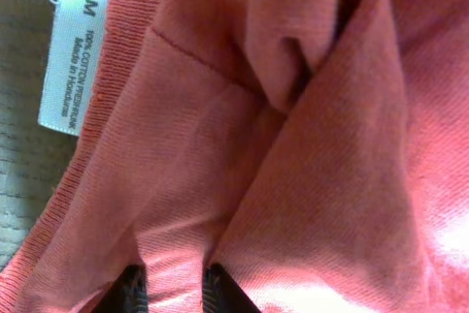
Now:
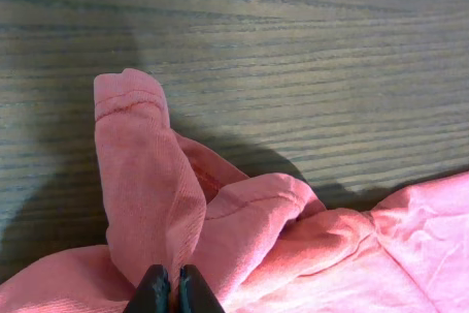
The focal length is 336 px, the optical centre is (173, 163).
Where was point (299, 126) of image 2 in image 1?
out of view
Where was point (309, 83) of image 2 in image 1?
out of view
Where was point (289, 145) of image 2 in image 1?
out of view
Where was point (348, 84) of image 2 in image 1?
out of view
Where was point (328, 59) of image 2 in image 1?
out of view
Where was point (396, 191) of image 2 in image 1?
out of view
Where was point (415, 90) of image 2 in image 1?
out of view
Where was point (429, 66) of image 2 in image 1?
out of view
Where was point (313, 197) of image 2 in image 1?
out of view
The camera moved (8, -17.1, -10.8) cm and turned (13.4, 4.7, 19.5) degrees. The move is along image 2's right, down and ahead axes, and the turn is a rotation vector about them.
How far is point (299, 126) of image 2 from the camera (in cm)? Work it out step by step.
Match in image 1: out of view, so can't triangulate
Depth by eye ≈ 20.6 cm
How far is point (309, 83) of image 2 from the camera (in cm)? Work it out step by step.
Match in image 1: out of view, so can't triangulate
Depth by eye ≈ 20.4 cm
